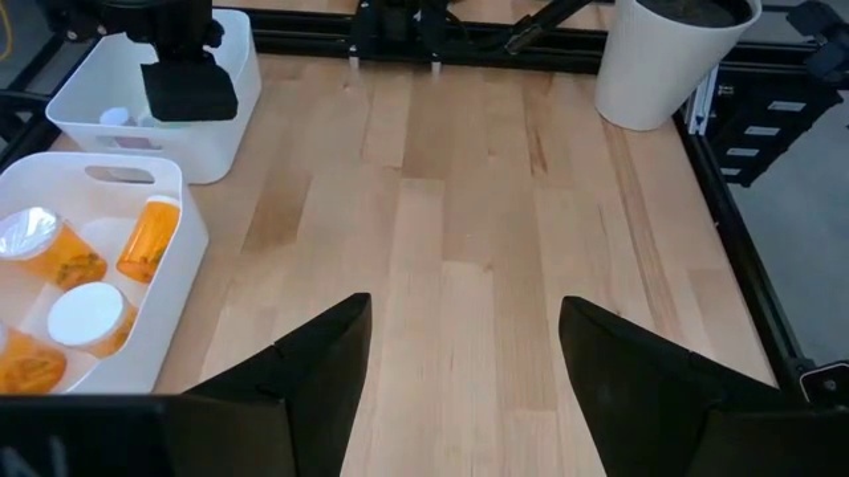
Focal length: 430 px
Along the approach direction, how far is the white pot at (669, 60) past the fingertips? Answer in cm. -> 37.5
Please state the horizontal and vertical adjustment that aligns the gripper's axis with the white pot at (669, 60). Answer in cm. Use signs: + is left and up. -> (-23.3, 8.3)
